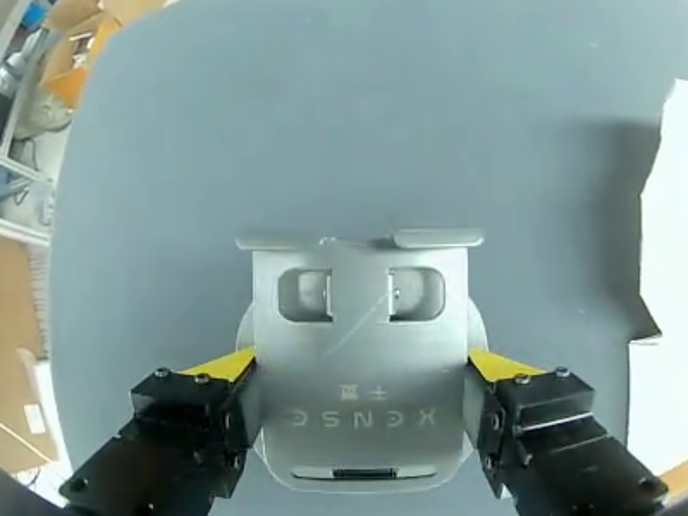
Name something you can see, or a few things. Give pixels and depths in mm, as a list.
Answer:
- metal phone stand (355, 391): 104 mm

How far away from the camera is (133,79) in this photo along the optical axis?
1.038 ft

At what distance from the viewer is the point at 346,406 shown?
0.340 ft

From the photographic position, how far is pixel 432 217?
9.95 inches

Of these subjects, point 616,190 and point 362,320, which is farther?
point 616,190

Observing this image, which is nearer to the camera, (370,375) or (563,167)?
(370,375)

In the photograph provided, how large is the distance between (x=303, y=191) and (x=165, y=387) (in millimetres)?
207

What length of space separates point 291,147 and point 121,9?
5.033 feet

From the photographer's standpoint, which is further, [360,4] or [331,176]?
[360,4]

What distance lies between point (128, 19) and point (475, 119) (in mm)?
1642

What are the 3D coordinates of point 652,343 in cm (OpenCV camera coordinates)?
(24.4, 7.7, 20.6)

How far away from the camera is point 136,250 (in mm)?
282

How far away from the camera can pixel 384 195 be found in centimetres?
26.0

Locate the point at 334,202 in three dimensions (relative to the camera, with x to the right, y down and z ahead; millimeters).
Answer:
(-7, -41, 264)

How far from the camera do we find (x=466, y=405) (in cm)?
9.9

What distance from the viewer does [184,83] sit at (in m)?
0.303

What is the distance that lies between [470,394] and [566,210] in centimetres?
20.9

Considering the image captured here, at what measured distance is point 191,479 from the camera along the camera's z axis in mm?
60
